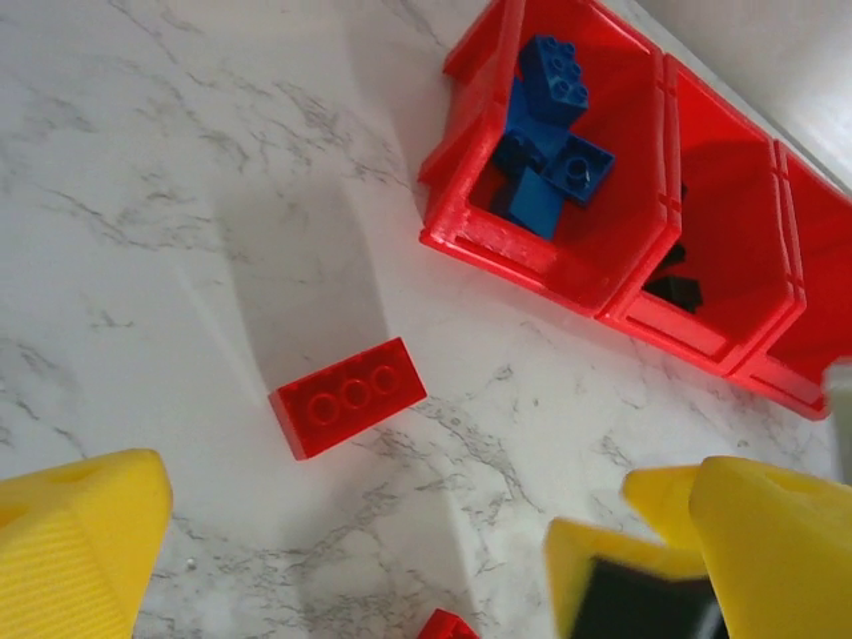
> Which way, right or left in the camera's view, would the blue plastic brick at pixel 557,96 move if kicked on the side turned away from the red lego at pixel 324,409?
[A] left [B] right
[A] left
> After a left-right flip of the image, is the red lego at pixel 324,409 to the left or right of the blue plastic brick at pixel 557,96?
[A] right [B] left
[A] right
